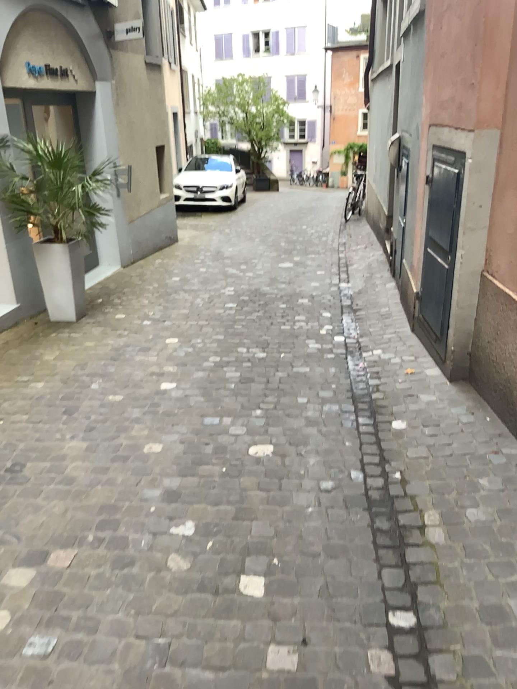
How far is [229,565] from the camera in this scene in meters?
2.12

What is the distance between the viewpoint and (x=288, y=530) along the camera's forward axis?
91.0 inches

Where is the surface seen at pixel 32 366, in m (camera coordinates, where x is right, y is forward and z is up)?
(-1.57, 4.00, -0.20)

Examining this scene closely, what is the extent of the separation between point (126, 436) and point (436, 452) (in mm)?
1586

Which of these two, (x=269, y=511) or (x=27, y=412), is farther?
(x=27, y=412)

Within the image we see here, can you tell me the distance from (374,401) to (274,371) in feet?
2.53

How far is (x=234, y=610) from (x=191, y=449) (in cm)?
110

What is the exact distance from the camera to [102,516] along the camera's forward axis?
239 cm

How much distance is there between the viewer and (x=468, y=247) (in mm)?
3254

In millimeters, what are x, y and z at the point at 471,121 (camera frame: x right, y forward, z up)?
(1176, 3166, 1188)

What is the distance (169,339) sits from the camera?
451cm

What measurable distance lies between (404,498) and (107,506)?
1.28m

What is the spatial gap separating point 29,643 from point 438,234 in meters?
3.14

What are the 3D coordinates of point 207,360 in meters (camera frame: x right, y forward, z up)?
(-0.36, 4.09, -0.17)

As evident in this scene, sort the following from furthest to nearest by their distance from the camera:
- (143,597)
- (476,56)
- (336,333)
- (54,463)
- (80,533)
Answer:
(336,333) > (476,56) > (54,463) > (80,533) > (143,597)

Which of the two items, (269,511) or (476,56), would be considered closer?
(269,511)

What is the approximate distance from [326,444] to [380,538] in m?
0.76

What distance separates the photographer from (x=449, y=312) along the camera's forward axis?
11.3 ft

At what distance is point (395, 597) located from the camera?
196cm

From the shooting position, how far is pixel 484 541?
2182 mm

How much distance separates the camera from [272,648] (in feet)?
5.81

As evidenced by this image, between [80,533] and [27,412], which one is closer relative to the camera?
[80,533]

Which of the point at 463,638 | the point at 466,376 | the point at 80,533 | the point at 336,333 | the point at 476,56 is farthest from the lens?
the point at 336,333
